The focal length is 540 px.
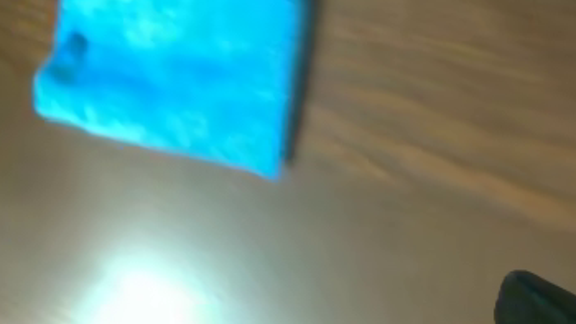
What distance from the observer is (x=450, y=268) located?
1.064 ft

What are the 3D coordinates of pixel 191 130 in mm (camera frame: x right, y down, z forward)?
(-57, -19, 312)

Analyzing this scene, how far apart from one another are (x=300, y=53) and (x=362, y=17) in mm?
50

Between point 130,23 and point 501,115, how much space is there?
226 millimetres

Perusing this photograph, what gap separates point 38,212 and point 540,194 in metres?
0.321

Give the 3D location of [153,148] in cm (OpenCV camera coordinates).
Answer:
(-9.1, -0.9, 35.2)

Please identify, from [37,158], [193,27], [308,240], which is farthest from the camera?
[37,158]

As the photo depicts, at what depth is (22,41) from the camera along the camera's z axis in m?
0.369

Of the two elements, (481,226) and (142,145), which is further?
(142,145)

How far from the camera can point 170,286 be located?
0.350 metres

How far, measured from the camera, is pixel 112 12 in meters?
0.318

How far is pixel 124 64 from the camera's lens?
0.316 metres

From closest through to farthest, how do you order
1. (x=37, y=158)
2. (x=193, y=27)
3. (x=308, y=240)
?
1. (x=193, y=27)
2. (x=308, y=240)
3. (x=37, y=158)

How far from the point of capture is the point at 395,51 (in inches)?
12.95

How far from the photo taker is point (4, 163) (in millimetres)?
370

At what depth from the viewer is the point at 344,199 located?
0.333m

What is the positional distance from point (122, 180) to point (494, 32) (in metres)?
0.250

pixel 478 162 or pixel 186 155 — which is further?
pixel 186 155

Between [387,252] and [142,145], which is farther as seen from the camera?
[142,145]

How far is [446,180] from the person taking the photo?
0.325m

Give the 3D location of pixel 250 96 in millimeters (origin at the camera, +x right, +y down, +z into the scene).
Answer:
(-22, -38, 309)

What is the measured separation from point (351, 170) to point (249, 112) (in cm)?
7.3
